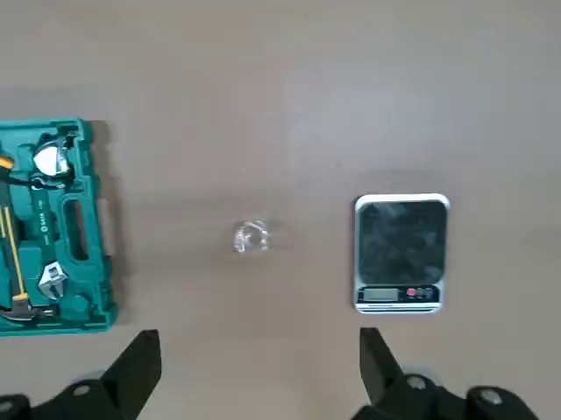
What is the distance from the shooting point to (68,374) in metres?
0.619

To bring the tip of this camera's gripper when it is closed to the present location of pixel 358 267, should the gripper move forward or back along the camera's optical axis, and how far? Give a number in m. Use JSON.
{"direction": "forward", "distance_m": 0.397}

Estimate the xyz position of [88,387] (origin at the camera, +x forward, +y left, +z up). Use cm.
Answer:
(9.7, 5.6, -5.1)

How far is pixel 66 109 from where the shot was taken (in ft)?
1.775

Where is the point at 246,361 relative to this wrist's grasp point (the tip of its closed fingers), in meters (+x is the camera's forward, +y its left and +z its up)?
(0.452, 0.054, -0.216)

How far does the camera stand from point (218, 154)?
549 mm

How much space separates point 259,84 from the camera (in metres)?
0.529

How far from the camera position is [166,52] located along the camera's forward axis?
0.524 metres

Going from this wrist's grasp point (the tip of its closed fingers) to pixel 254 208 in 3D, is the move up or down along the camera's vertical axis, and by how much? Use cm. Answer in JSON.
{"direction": "up", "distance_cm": 5.9}

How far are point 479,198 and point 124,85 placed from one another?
0.599 metres

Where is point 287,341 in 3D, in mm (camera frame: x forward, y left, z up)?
(599, -11, -231)

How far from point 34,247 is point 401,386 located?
616 millimetres

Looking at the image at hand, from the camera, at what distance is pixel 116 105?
53.9 centimetres

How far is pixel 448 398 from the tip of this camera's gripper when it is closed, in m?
0.081

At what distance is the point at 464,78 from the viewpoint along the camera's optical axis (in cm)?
52.1

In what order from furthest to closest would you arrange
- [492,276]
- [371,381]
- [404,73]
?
[492,276] → [404,73] → [371,381]

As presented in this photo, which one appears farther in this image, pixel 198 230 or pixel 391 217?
pixel 198 230

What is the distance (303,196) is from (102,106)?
353 millimetres

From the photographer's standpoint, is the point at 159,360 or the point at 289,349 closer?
the point at 159,360

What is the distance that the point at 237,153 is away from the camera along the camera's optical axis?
548 millimetres

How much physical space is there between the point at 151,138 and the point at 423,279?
0.498m

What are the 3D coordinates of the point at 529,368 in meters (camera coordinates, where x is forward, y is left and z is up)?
(0.597, -0.439, -0.279)

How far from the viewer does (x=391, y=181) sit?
0.550m

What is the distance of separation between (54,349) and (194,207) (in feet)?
1.225

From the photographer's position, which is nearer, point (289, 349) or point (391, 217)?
point (391, 217)

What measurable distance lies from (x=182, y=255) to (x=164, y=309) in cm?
10.6

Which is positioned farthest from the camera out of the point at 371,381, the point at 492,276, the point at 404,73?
the point at 492,276
